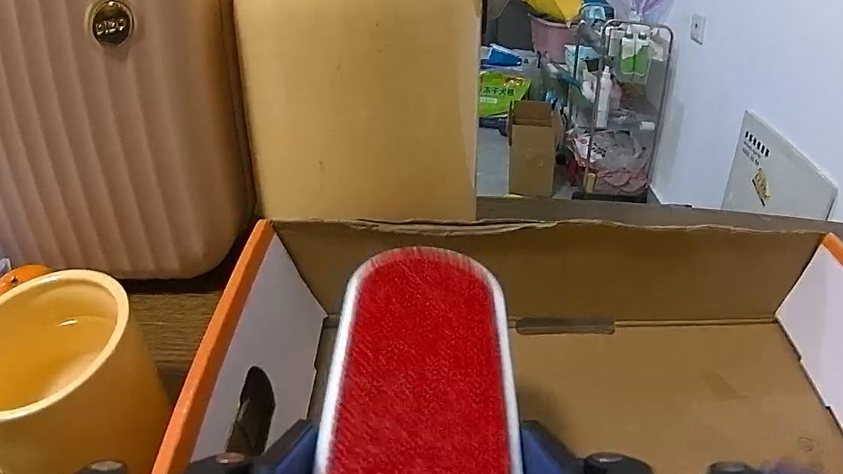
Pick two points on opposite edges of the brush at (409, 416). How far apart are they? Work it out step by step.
Actual size ≈ 4.9 cm
Edge pixels: (321, 416), (516, 416)
Size in pixels = 516 − 321 = 195 px
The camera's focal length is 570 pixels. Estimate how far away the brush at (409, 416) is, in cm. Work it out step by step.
Distance = focal length × actual size ÷ size in pixels = 570 × 4.9 ÷ 195 = 14.3 cm
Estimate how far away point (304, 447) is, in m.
0.13
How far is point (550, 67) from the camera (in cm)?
228.6
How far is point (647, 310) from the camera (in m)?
0.31
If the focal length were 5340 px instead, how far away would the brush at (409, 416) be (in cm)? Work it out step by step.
Distance = focal length × actual size ÷ size in pixels = 5340 × 4.9 ÷ 195 = 134.2 cm
